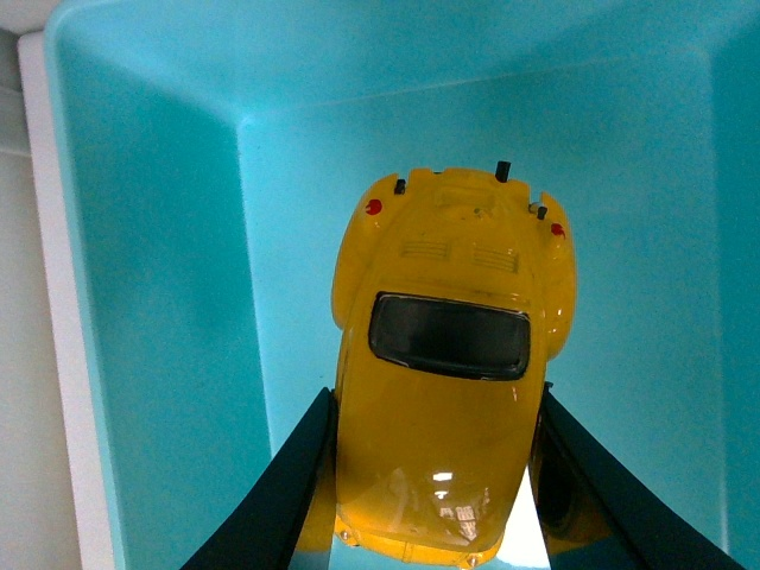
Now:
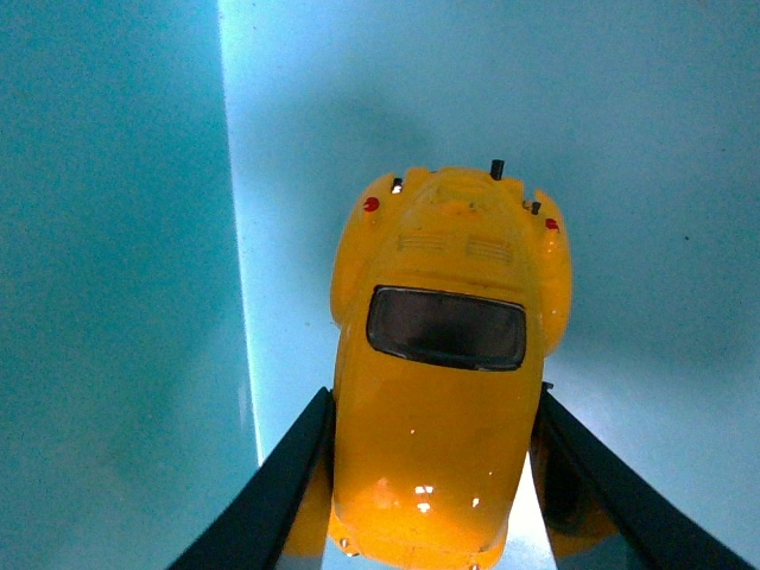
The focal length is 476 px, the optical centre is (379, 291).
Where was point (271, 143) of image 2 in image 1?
[260, 222]
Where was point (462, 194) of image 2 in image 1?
moved
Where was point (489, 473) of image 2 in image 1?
moved
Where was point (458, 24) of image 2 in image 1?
[360, 158]
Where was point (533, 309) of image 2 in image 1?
moved
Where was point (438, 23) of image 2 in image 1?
[349, 157]
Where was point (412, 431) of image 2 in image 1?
moved
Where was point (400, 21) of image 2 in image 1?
[329, 157]
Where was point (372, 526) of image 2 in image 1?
moved
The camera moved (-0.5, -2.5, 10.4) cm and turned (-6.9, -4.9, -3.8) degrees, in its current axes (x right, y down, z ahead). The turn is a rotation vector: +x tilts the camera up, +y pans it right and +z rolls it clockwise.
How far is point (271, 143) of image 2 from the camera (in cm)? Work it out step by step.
Same point in image 1: (260, 222)
Lens distortion: small
Corrected for the turn = (260, 222) rotated by (6.9, 4.9, 3.8) degrees = (307, 157)
Disparity in x = 307 − 271 = 36 px
Pixels from centre = 307 − 379 = -72 px
Depth = (focal length × move right − pixels from centre × move ahead) ÷ disparity = (476 × (-0.5) − (-72) × 10.4) ÷ 36 = (-238 − (-748.8)) ÷ 36 = 510.8 ÷ 36 = 14.2 cm
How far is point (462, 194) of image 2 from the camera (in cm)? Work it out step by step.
Same point in image 1: it moved, so can't triangulate
Depth by eye ≈ 8.8 cm
